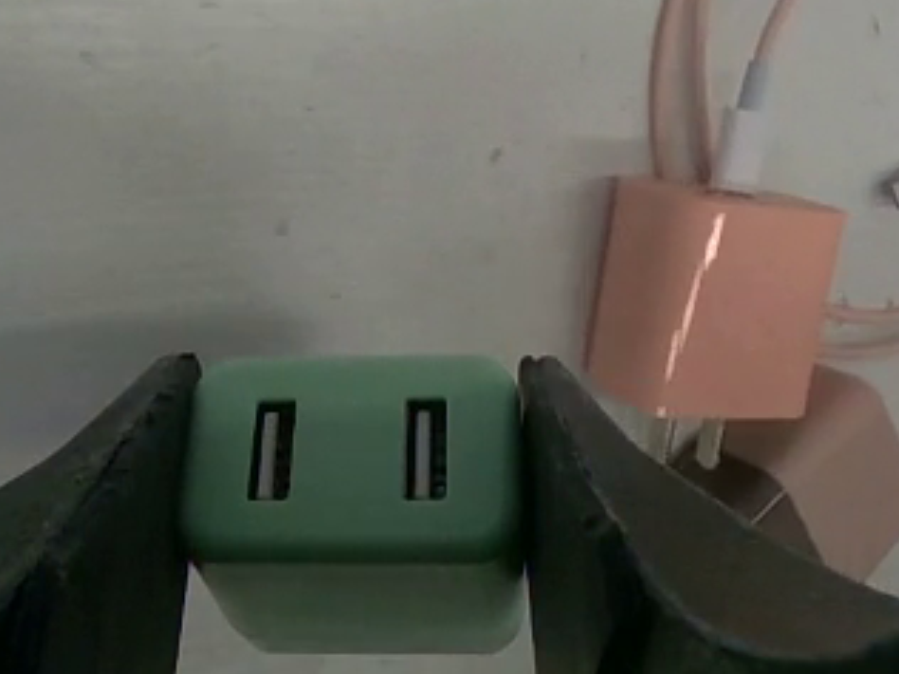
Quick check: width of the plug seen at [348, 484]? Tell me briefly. To grasp the plug seen at [348, 484], the gripper must open about 4 cm.
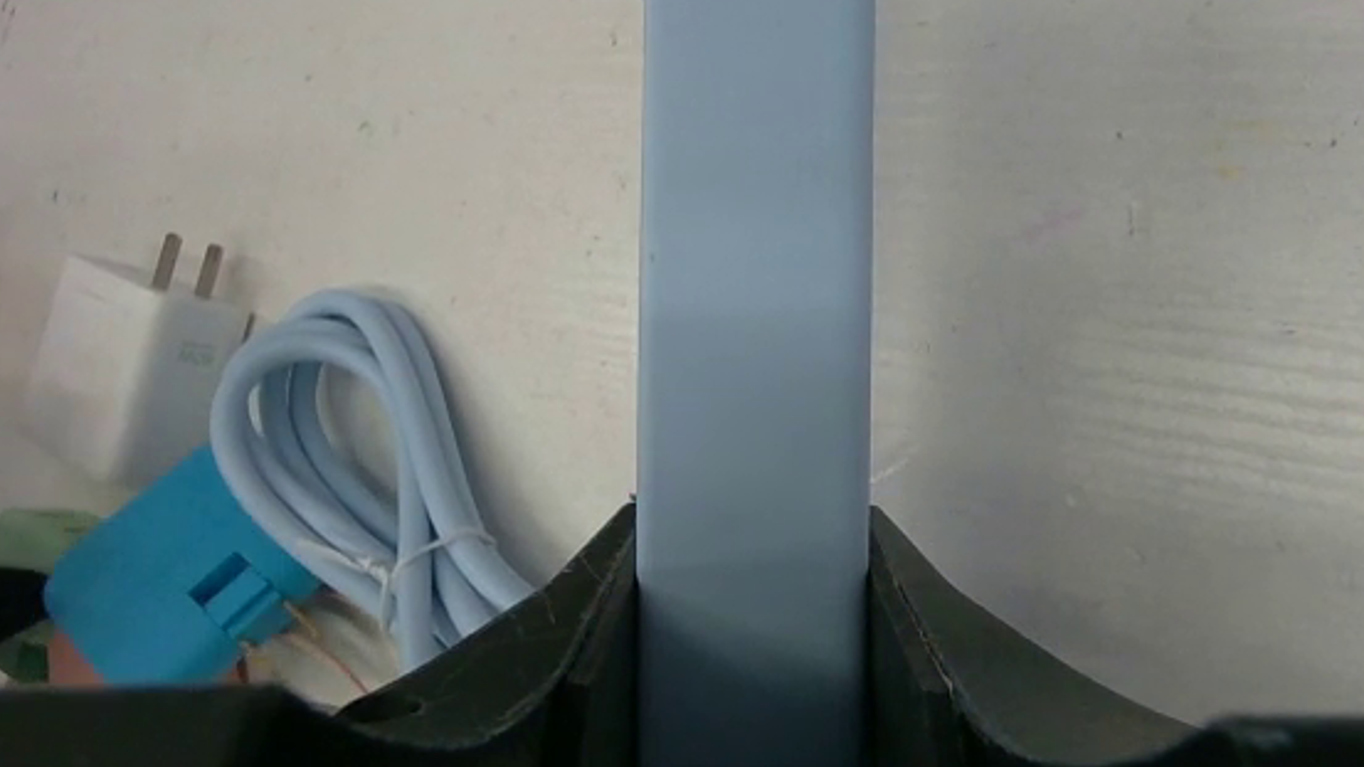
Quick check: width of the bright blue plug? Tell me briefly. To grasp the bright blue plug, the gripper must open about 5 cm.
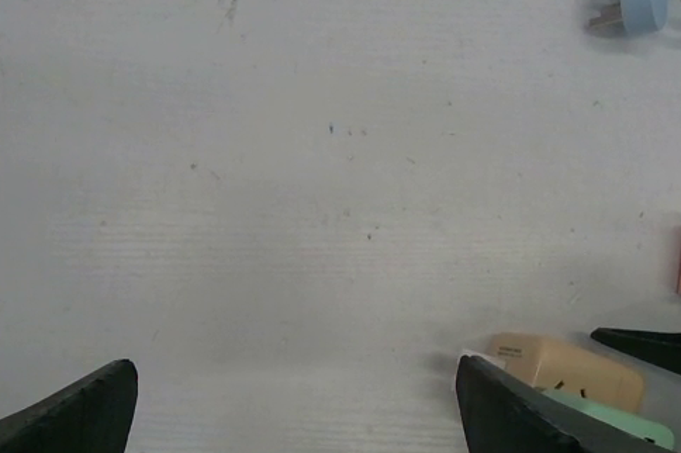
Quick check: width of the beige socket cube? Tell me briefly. To grasp the beige socket cube, the gripper must open about 2 cm.
